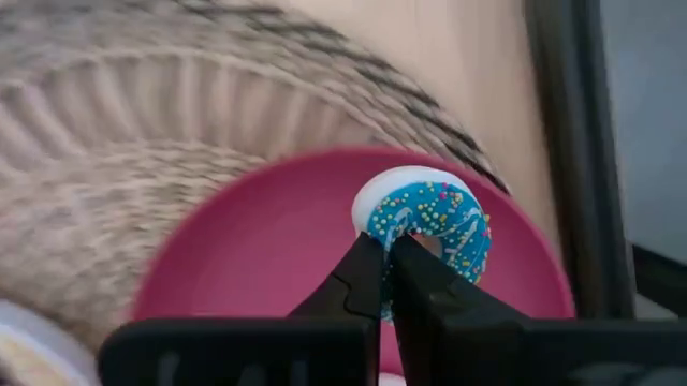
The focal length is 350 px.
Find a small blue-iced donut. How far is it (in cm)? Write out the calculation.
Location: (415, 199)
Opposite edges: (360, 191), (491, 238)
Span in the image = sqrt((491 - 360)^2 + (238 - 191)^2) = 139 px
Actual span: about 4.3 cm
Distance = focal length * actual span / span in the image = 350 * 4.3 / 139 = 10.8 cm
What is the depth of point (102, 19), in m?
0.14
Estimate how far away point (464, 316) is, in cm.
5.7
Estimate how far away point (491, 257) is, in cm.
15.9
